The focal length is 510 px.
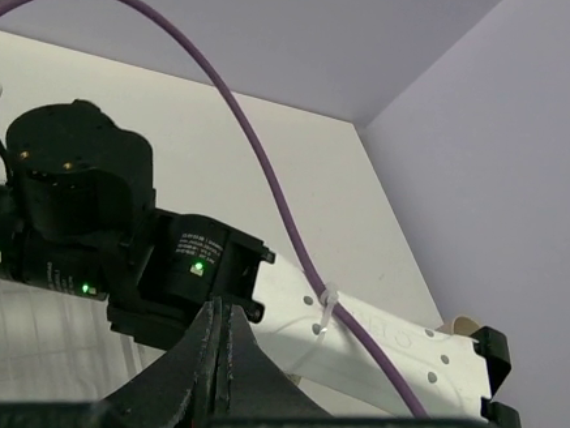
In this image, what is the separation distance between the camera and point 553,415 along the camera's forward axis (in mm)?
826

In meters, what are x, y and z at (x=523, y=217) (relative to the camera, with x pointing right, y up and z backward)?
(0.401, -0.007, -0.893)

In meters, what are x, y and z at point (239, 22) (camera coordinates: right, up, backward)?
(-0.071, 0.290, -0.797)

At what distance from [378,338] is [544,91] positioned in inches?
28.35

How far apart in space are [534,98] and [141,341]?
82.5cm

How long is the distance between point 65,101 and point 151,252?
1.456ft

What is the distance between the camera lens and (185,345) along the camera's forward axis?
0.106m

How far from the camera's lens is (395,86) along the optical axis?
107.6 cm

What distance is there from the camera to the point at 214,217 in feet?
2.357

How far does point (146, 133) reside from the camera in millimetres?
725

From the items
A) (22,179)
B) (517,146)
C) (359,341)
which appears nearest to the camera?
(22,179)

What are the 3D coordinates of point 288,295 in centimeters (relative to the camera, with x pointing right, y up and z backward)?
(0.2, -5.2, -32.5)

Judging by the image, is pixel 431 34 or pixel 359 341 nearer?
pixel 359 341

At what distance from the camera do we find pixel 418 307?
2.969 ft

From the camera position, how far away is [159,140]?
0.733 m

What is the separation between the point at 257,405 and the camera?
76 millimetres

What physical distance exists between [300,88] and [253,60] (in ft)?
0.438

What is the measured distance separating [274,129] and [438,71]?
0.361m

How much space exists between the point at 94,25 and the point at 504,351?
654 mm

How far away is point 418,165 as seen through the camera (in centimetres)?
105.8

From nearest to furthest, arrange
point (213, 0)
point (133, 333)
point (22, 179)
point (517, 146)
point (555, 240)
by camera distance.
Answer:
point (22, 179), point (133, 333), point (213, 0), point (555, 240), point (517, 146)

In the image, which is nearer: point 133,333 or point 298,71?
point 133,333
